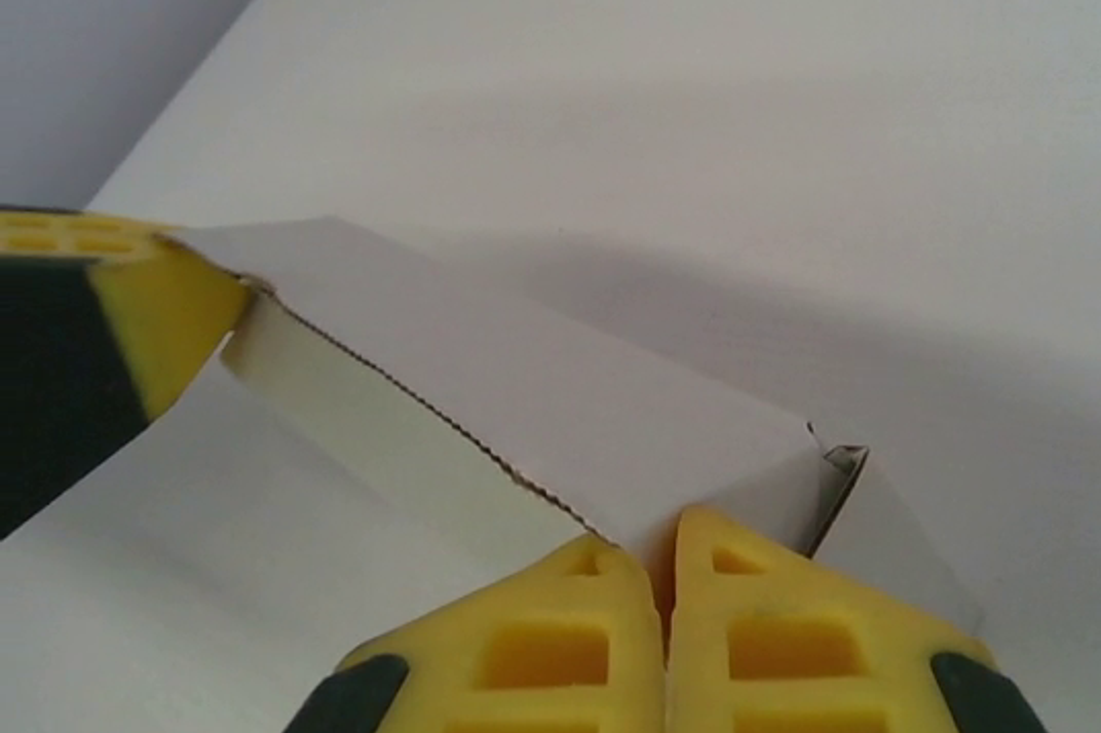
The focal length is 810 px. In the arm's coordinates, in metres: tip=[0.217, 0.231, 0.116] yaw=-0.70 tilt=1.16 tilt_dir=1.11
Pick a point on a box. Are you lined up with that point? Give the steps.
Box: at (516, 352)
Spot straight below the gripper: (916, 693)
Error right in the image ≈ -0.035 m
Error up in the image ≈ 0.043 m
Image right, in the arm's axes = (cos(yaw), sin(yaw)) = (cos(-0.70), sin(-0.70)) = (0.765, -0.644)
Image up, in the arm's axes = (-sin(yaw), cos(yaw)) = (0.644, 0.765)
Move = error right · image right + error up · image up = -0.035 · (0.765, -0.644) + 0.043 · (0.644, 0.765) = (0.001, 0.055) m
Target = tip + move = (0.217, 0.231) + (0.001, 0.055) = (0.218, 0.286) m
Length of the move = √(0.001² + 0.055²) = 0.055 m
Lined up (within 0.02 m)? 0.055 ≥ 0.02, so no
